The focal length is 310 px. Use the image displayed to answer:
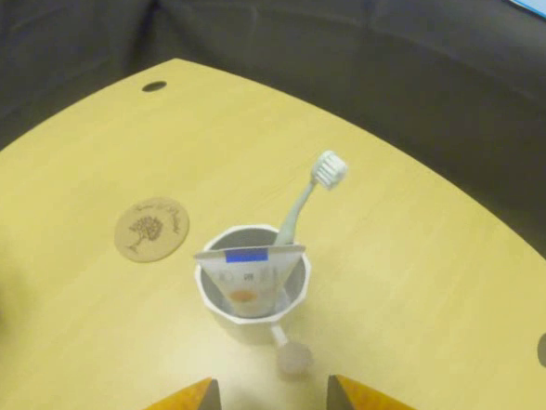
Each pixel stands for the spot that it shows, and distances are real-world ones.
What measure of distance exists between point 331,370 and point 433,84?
49.0cm

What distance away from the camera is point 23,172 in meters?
0.44

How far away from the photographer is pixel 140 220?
1.118 ft

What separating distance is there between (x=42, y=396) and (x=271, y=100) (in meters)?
0.60

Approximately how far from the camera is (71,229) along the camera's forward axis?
0.34 metres

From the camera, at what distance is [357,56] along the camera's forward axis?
495mm

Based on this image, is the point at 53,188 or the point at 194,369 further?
the point at 53,188

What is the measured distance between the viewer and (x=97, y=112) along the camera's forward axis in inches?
21.89

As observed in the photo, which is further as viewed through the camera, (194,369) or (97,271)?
(97,271)

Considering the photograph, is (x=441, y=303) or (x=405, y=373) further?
(x=441, y=303)

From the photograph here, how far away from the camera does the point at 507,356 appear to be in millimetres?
214

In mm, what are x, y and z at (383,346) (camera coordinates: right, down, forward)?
(104, 139, 236)

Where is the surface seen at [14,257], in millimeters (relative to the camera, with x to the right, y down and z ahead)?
(-364, 53, 312)

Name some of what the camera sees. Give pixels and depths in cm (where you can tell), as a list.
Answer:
- round cork coaster (152, 230): 33.0 cm
- white handled cup (247, 329)
- white-bristled toothbrush (309, 191)

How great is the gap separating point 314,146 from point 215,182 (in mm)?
153

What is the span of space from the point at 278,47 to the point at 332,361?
2.236 ft

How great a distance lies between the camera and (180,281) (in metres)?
0.29

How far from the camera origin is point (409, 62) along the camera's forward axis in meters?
0.43
